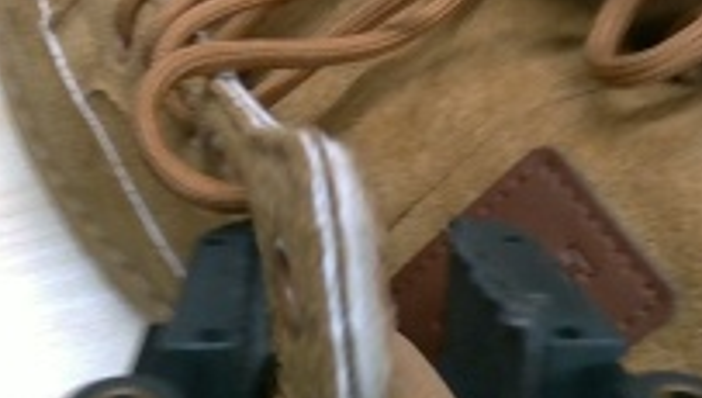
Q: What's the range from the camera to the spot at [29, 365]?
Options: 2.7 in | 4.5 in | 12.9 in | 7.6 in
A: 7.6 in
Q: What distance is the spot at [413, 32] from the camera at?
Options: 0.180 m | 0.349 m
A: 0.180 m
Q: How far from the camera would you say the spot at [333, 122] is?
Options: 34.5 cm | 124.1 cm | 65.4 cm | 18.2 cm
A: 18.2 cm
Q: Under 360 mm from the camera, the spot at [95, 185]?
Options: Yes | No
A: Yes
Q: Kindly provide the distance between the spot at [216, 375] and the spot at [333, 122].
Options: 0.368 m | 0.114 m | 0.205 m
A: 0.114 m
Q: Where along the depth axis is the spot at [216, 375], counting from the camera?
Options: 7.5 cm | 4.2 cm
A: 7.5 cm
